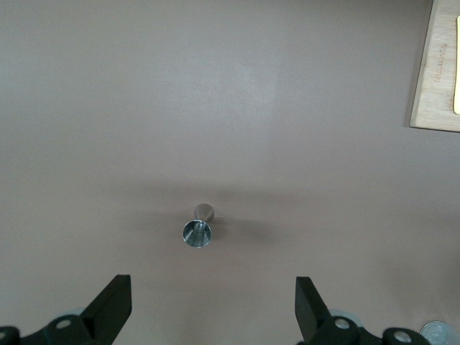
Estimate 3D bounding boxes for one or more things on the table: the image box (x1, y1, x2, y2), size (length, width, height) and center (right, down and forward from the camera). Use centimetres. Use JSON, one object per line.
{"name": "silver metal jigger", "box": [183, 203, 214, 248], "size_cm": [4.5, 4.5, 11.3], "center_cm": [-5.3, 9.4, 51.3]}

